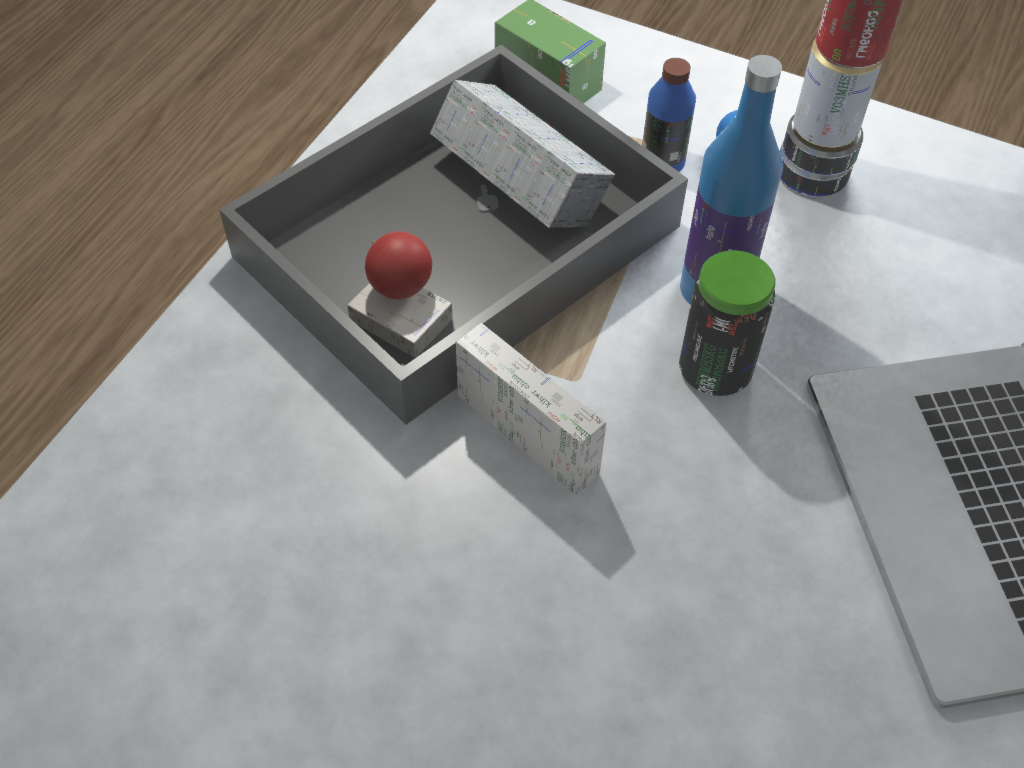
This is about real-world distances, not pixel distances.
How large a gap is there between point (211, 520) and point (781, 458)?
55.1cm

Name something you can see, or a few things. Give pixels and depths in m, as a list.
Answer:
- box [554,48]: 1.421 m

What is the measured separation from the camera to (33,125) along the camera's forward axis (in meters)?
2.442

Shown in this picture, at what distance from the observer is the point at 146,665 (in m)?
1.047

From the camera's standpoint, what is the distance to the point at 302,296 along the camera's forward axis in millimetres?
1216

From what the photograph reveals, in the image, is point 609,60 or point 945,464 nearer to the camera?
point 945,464

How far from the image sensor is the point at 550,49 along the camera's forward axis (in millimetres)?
1420

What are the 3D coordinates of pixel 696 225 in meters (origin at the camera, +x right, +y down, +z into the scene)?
(0.185, -0.159, 1.207)

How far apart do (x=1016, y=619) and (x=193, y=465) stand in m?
0.774

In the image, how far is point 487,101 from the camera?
1333mm

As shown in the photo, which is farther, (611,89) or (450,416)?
(611,89)

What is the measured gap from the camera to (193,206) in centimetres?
231.4

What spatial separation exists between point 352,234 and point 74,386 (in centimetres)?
93.8

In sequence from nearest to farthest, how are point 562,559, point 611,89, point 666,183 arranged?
point 562,559 < point 666,183 < point 611,89

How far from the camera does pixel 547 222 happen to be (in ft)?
4.241

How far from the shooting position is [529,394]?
110.8 cm

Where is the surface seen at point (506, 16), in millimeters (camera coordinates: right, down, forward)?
(-7, -445, 1455)

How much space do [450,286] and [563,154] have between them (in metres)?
0.187
